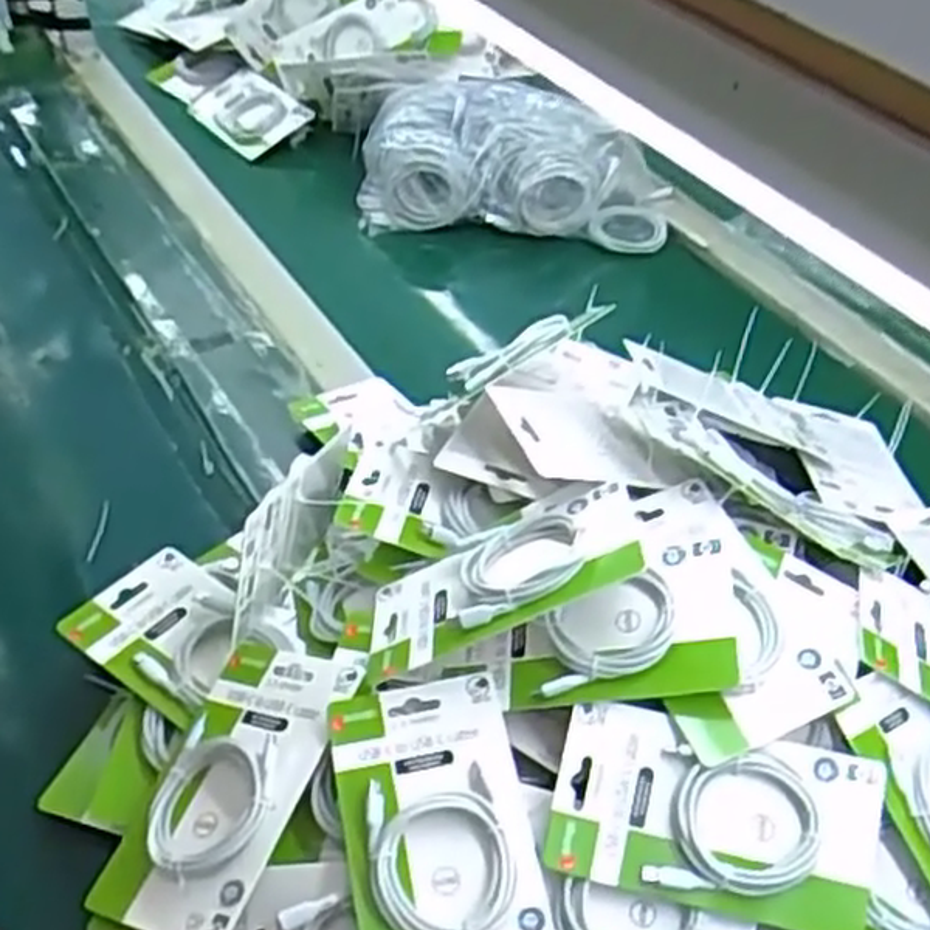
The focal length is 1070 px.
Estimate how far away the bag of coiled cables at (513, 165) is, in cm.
124.8
